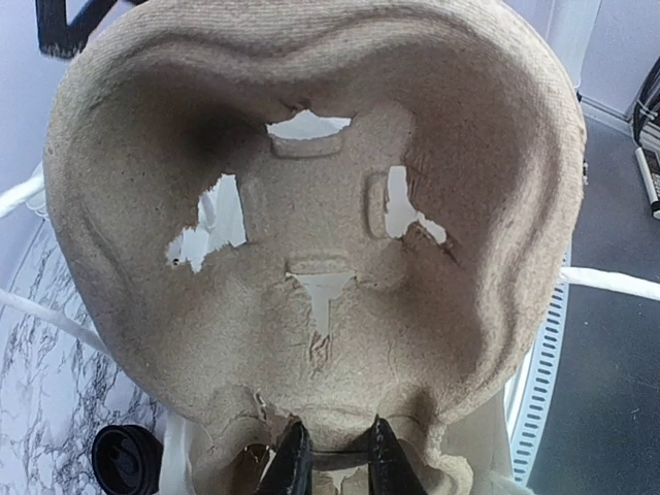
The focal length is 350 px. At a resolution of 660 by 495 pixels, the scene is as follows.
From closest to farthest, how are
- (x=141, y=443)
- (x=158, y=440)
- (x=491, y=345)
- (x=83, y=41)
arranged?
(x=491, y=345)
(x=83, y=41)
(x=141, y=443)
(x=158, y=440)

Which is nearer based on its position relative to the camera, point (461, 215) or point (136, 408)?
point (461, 215)

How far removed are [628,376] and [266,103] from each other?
0.51m

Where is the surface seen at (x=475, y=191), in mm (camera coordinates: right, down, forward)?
(28, -13, 66)

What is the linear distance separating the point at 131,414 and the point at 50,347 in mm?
192

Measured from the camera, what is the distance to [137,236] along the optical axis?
6.7cm

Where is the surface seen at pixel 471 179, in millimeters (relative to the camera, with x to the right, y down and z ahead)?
(28, -15, 67)

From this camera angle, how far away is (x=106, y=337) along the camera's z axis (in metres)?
0.06

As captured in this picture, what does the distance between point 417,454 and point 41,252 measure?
2.167 ft

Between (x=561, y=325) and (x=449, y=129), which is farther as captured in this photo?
(x=561, y=325)

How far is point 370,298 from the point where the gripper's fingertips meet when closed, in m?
0.04

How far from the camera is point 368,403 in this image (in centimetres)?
8.4

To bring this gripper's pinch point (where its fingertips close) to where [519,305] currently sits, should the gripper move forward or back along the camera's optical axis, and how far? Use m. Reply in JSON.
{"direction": "back", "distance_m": 0.031}

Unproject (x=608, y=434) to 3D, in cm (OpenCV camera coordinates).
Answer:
(33.7, 22.2, 29.9)

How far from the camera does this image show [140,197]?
0.217ft

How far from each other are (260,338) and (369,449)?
0.139ft

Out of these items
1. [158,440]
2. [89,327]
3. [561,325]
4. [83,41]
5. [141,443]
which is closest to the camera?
[83,41]

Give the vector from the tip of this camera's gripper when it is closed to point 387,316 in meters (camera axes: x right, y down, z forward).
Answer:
(0.013, -0.036, 0.003)

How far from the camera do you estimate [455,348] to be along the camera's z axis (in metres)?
0.08

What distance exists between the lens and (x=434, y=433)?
0.08 meters

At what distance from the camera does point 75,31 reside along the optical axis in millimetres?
90

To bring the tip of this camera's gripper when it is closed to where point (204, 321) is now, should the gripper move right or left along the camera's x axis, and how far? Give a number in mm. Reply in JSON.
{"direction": "left", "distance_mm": 36}

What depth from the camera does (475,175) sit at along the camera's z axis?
6.5 cm

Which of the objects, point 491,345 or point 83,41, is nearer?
point 491,345

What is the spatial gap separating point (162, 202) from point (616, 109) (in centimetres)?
77.0

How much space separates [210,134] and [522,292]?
0.07 meters

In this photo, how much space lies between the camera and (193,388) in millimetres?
80
